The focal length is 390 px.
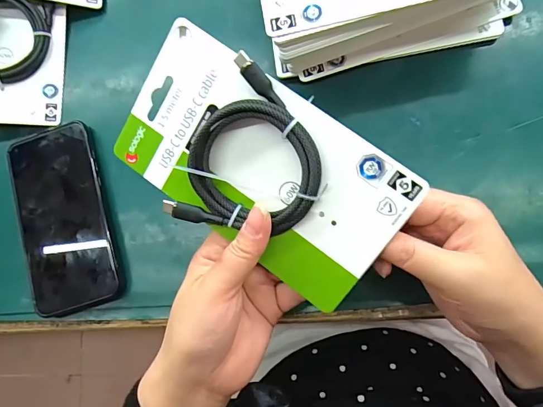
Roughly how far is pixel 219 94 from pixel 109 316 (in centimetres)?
20.7

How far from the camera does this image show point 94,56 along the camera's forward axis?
36.1cm

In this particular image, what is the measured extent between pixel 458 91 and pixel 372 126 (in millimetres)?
72

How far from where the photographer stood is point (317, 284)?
24.4cm

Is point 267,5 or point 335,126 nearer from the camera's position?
point 335,126

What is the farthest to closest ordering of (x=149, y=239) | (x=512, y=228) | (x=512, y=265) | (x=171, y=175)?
(x=149, y=239) > (x=512, y=228) > (x=171, y=175) > (x=512, y=265)

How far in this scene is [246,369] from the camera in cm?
24.4

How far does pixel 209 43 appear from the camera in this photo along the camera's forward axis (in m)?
0.233

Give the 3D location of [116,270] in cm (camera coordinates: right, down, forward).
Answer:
(-12.8, 5.5, 31.9)

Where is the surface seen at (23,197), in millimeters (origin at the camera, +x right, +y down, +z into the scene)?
(-216, -6, 339)

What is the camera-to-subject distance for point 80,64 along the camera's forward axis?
36.2cm

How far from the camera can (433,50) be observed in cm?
31.6

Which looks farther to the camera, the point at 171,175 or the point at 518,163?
the point at 518,163

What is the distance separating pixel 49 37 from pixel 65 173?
131 mm

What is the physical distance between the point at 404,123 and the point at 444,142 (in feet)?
0.112

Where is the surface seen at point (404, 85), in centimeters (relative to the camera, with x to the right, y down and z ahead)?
(10.8, -9.6, 31.7)

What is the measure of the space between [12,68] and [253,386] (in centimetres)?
34.5

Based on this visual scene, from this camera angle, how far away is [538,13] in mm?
308

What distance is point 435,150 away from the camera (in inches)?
12.07

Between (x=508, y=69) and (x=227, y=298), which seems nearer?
(x=227, y=298)

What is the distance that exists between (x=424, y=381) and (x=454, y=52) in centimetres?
28.5

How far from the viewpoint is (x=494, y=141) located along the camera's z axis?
298mm

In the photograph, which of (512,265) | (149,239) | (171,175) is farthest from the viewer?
(149,239)
